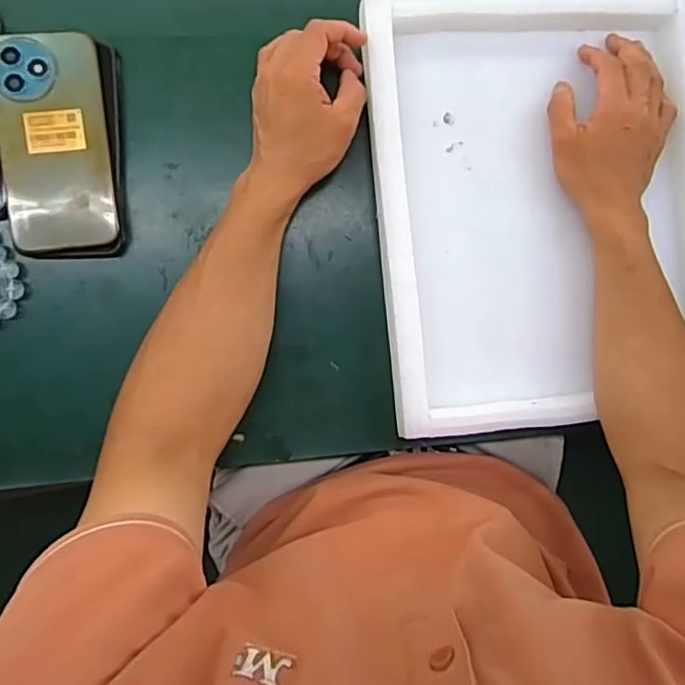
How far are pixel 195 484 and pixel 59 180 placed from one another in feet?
0.811

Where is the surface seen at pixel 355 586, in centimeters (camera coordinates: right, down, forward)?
(1.0, 15.1, 39.1)

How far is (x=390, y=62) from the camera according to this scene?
1.496 ft

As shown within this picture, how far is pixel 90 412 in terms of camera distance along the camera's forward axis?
1.656ft

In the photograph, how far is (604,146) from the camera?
1.480 feet

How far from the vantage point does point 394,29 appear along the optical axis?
0.460 metres

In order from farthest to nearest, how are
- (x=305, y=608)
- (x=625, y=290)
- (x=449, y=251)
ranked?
(x=449, y=251) > (x=625, y=290) > (x=305, y=608)

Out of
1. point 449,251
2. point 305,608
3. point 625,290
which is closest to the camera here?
point 305,608

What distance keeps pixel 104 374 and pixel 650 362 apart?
424 millimetres

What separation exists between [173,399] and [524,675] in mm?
273

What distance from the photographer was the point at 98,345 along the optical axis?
0.502m

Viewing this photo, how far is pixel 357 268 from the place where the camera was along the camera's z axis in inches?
20.04

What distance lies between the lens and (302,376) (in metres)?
0.515

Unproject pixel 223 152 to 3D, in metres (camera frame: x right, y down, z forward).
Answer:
(-0.096, -0.156, 0.497)

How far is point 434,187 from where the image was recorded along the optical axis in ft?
1.620

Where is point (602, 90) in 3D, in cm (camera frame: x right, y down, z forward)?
(21.1, -20.4, 45.9)

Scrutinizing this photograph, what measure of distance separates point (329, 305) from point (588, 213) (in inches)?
8.94

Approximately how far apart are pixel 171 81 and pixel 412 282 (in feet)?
0.846

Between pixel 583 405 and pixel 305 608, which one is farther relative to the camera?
pixel 583 405

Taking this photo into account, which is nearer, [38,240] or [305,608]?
[305,608]

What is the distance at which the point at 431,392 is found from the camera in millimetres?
501

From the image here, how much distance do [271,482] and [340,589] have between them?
0.192m
